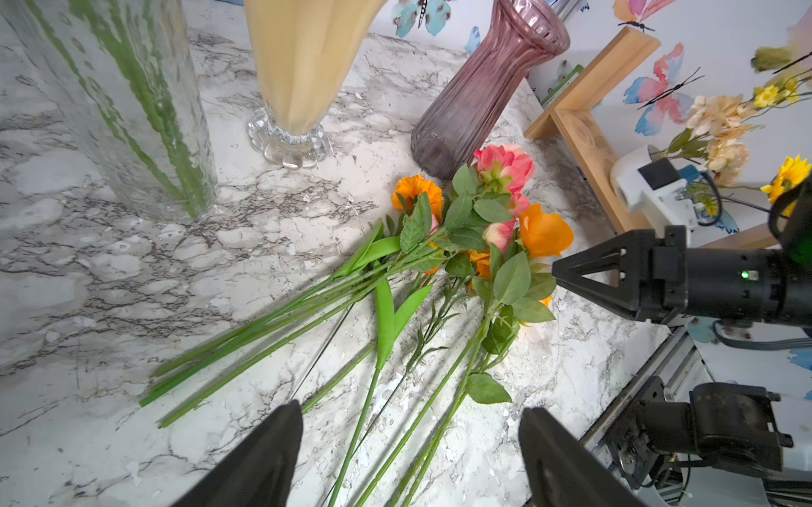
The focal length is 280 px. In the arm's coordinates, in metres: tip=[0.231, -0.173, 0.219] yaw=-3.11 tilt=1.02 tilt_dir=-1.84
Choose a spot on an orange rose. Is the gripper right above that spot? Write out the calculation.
Orange rose: at (545, 233)
Spot straight below the gripper: (309, 418)
Offset right in the picture ≈ 0.232 m
Offset up in the picture ≈ 0.188 m
Picture right, in the arm's axes = (cos(yaw), sin(yaw)) = (cos(-3.11), sin(-3.11)) = (-1.000, -0.032)
Picture up, in the arm's axes = (-sin(yaw), cos(yaw)) = (0.032, -1.000)
Move = offset right * picture right + offset up * picture up = 0.232 * (-1.000, -0.032) + 0.188 * (0.032, -1.000) = (-0.226, -0.195) m
New position = tip + move = (0.231, -0.173) + (-0.226, -0.195) = (0.005, -0.368) m
Length of the move = sqrt((-0.226)^2 + (-0.195)^2) = 0.298 m
Lined up (within 0.02 m)? 0.298 >= 0.02, so no
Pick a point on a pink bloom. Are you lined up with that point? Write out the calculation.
Pink bloom: at (497, 233)
Spot straight below the gripper: (309, 418)
Offset right in the picture ≈ 0.186 m
Offset up in the picture ≈ 0.194 m
Picture right, in the arm's axes = (cos(yaw), sin(yaw)) = (cos(-3.11), sin(-3.11)) = (-1.000, -0.032)
Picture up, in the arm's axes = (-sin(yaw), cos(yaw)) = (0.032, -1.000)
Move = offset right * picture right + offset up * picture up = 0.186 * (-1.000, -0.032) + 0.194 * (0.032, -1.000) = (-0.180, -0.200) m
New position = tip + move = (0.231, -0.173) + (-0.180, -0.200) = (0.051, -0.373) m
Length of the move = sqrt((-0.180)^2 + (-0.200)^2) = 0.269 m
Lined up (within 0.02 m)? 0.269 >= 0.02, so no
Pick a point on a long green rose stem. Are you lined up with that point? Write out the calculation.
Long green rose stem: at (486, 319)
Spot straight below the gripper: (309, 418)
Offset right in the picture ≈ 0.190 m
Offset up in the picture ≈ 0.102 m
Picture right, in the arm's axes = (cos(yaw), sin(yaw)) = (cos(-3.11), sin(-3.11)) = (-1.000, -0.032)
Picture up, in the arm's axes = (-sin(yaw), cos(yaw)) = (0.032, -1.000)
Move = offset right * picture right + offset up * picture up = 0.190 * (-1.000, -0.032) + 0.102 * (0.032, -1.000) = (-0.187, -0.108) m
New position = tip + move = (0.231, -0.173) + (-0.187, -0.108) = (0.044, -0.281) m
Length of the move = sqrt((-0.187)^2 + (-0.108)^2) = 0.216 m
Lined up (within 0.02 m)? 0.216 >= 0.02, so no
